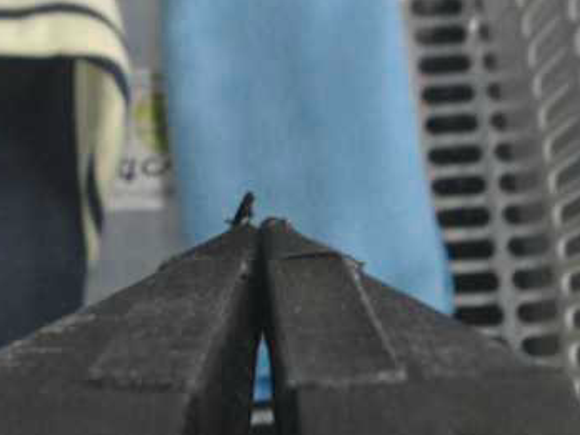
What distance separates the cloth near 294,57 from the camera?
~13.6 in.
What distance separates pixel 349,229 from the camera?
~13.0 in.
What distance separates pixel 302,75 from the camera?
~13.5 in.
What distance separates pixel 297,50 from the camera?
~13.6 in.
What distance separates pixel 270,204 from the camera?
~13.1 in.
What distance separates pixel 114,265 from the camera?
~13.8 in.
